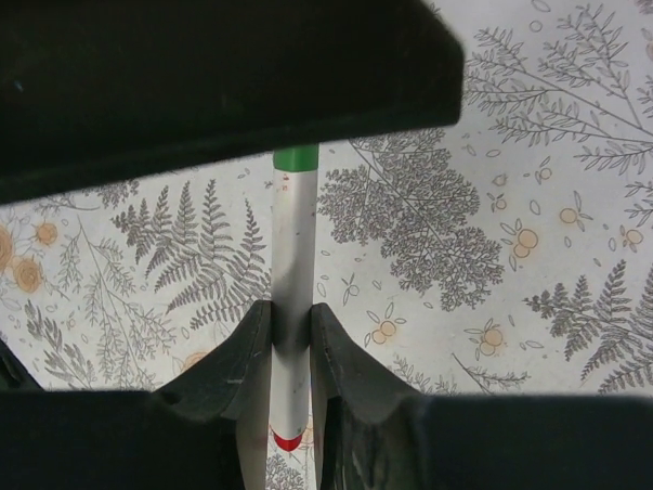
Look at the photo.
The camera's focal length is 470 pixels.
Operator: Which is at a greater distance from the camera, the point at (178, 95) or the point at (624, 126)? Tell me briefly.
Robot: The point at (624, 126) sits farther back.
Operator: Give an estimate of the distance between the point at (559, 170) and the point at (343, 344). [centimeters] Roughly is fine. Tell me briefly.
Robot: The distance is about 22 centimetres.
Operator: What is the depth value of the point at (294, 330)? [centimeters] Roughly is fine. Tell me briefly.
Robot: 14 centimetres.
